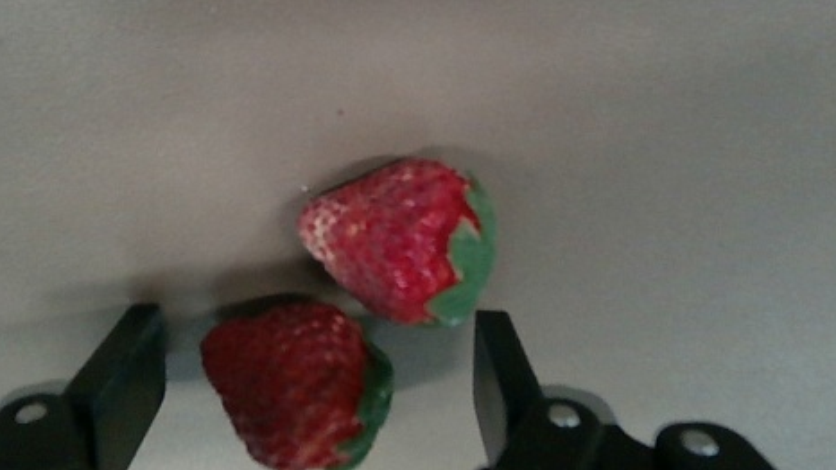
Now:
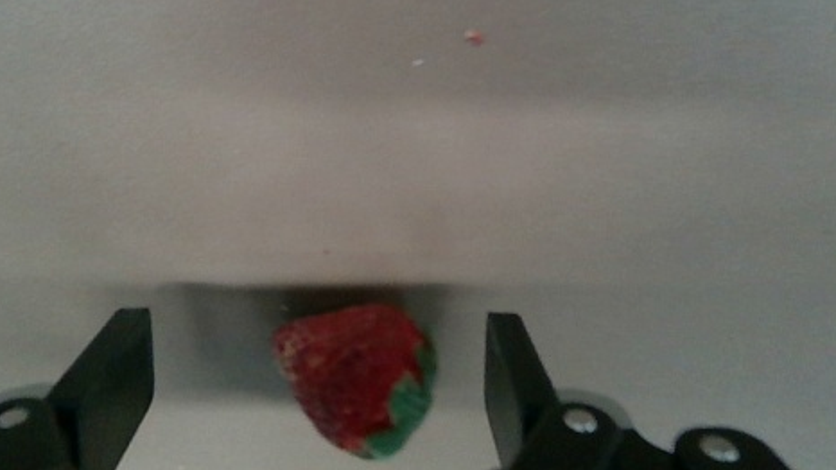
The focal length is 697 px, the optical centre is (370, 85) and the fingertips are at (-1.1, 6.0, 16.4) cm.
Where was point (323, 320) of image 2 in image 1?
[352, 189]
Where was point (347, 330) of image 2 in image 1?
[382, 192]
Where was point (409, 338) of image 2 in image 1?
[457, 184]
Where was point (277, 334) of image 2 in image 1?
[303, 216]
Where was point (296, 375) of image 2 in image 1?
[334, 252]
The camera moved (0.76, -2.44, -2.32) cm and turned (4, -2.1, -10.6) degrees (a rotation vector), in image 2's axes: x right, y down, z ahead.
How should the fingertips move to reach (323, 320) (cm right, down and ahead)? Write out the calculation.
Same point in image 1: (352, 189)
Lens distortion: small
Corrected for the turn = (352, 189) rotated by (-4, 2.1, 10.6) degrees = (354, 236)
Parallax in y = 236 − 320 = -84 px
Pixels from centre = 236 − 85 = 151 px
Depth = (focal length × move down − pixels from centre × move ahead) / parallax = (697 × (-2.44) − 151 × (-2.32)) / (-84) = (-1700.68 − (-350.32)) / (-84) = -1350.36 / (-84) = 16.1 cm
Right of the camera = (x − centre x) × depth / focal length = (323 − 370) × 16.1 / 697 = -1.1 cm
Down from the camera = (y − centre y) × depth / focal length = (320 − 85) × 16.1 / 697 = 5.4 cm
Offset = (right, down, depth) − fingertips = (-1.1, 5.4, 16.1) − (-1.1, 6.0, 16.4) = (0.0, -0.6, -0.3) cm
Would closing now pinch that exact spot? yes
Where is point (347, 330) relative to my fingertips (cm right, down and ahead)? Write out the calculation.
Same point in image 1: (382, 192)
Lens distortion: small
Corrected for the turn = (382, 192) rotated by (-4, 2.1, 10.6) degrees = (383, 245)
Parallax in y = 245 − 330 = -85 px
Pixels from centre = 245 − 85 = 160 px
Depth = (focal length × move down − pixels from centre × move ahead) / parallax = (697 × (-2.44) − 160 × (-2.32)) / (-85) = (-1700.68 − (-371.2)) / (-85) = -1329.48 / (-85) = 15.6 cm
Right of the camera = (x − centre x) × depth / focal length = (347 − 370) × 15.6 / 697 = -0.5 cm
Down from the camera = (y − centre y) × depth / focal length = (330 − 85) × 15.6 / 697 = 5.5 cm
Offset = (right, down, depth) − fingertips = (-0.5, 5.5, 15.6) − (-1.1, 6.0, 16.4) = (0.6, -0.5, -0.8) cm
Would closing now pinch that exact spot? yes
